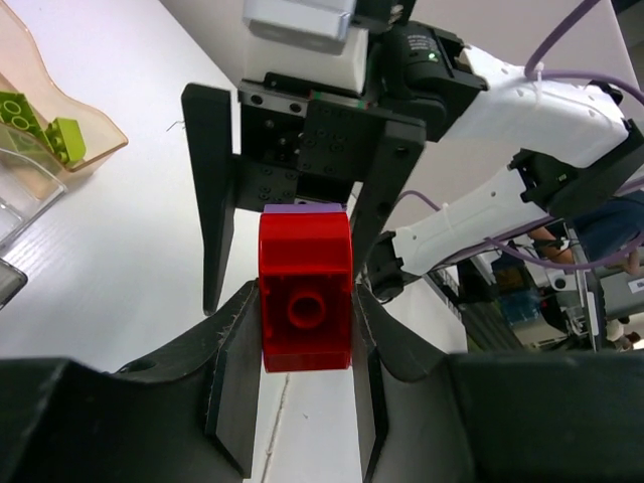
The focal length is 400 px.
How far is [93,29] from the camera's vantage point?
0.50m

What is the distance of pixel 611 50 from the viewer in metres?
0.62

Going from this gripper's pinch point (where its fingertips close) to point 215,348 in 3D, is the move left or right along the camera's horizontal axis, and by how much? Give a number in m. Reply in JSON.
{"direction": "left", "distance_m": 0.017}

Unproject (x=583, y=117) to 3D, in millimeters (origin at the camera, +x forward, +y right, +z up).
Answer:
(333, 220, 106)

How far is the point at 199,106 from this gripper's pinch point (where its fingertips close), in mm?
105

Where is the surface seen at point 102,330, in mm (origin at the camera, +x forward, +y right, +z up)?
(364, -208, -82)

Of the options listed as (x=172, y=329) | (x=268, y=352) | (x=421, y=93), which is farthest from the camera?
(x=172, y=329)

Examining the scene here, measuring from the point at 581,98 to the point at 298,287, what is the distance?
1.094 ft

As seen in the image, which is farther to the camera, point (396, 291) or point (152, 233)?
point (396, 291)

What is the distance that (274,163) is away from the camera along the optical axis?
23.2 cm

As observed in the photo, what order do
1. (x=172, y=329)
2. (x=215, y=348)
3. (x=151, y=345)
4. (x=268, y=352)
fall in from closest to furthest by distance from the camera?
(x=215, y=348)
(x=268, y=352)
(x=151, y=345)
(x=172, y=329)

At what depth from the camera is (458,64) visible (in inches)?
11.25

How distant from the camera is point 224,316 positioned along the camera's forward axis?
10.6 cm

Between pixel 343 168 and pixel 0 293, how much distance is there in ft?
0.81

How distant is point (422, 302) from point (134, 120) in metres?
0.75

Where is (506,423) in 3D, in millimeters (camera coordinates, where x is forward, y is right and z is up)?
(31, 14, -14)

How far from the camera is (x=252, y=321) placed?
0.377 feet

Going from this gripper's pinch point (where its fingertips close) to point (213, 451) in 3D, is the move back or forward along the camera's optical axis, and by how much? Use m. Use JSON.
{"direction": "back", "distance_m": 0.074}

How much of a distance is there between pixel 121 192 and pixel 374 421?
444 millimetres

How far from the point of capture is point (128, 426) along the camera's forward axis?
4.9 centimetres

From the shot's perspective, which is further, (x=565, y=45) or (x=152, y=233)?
(x=565, y=45)

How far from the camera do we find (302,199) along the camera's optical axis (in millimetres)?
261

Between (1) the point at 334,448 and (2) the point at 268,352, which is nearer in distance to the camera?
(2) the point at 268,352

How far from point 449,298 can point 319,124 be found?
3.452 feet

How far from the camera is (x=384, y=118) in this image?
0.19 m

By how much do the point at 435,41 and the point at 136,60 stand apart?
44.4cm

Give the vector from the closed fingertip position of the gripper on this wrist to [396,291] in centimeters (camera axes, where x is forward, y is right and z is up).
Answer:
(43.3, 11.2, -5.4)
